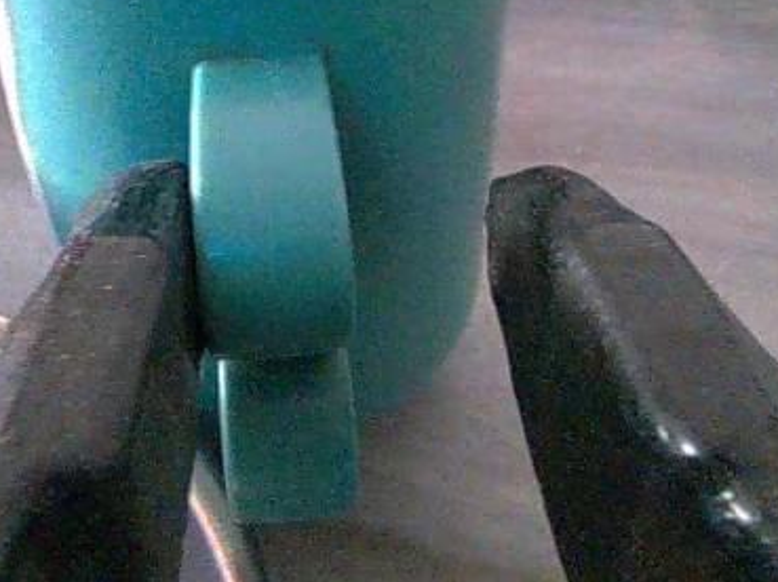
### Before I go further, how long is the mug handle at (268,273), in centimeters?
6.1 cm.

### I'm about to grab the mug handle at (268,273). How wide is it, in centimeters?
1.6 cm.

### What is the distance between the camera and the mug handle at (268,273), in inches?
3.4 in.

